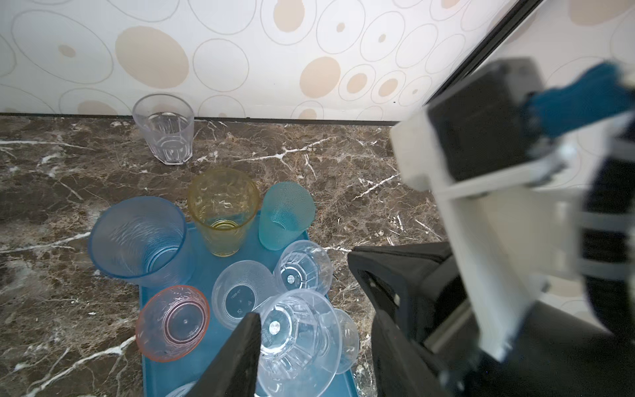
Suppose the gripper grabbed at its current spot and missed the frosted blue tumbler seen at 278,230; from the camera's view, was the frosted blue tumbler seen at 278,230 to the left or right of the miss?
left
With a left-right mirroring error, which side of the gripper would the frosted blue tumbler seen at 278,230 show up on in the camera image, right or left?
right
